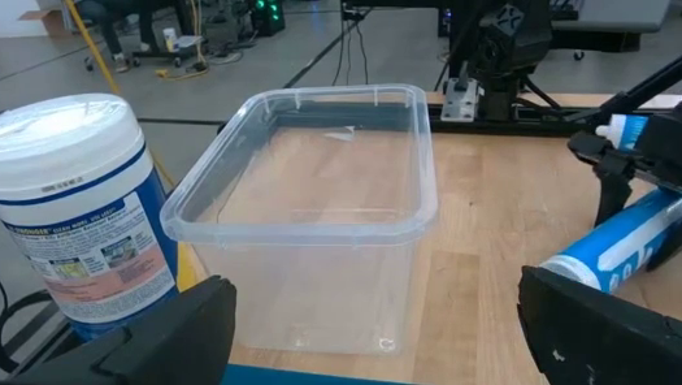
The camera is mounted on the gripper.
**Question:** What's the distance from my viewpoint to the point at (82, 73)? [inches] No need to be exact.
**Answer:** 158 in.

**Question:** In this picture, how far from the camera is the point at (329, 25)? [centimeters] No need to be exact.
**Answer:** 487 cm.

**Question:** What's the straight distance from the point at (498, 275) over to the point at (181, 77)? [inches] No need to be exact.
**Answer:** 154 in.

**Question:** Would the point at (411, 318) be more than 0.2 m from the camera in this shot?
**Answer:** Yes.

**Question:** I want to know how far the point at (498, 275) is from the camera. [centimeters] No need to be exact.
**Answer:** 42 cm.

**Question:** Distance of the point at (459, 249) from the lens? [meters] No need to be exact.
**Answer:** 0.45 m.

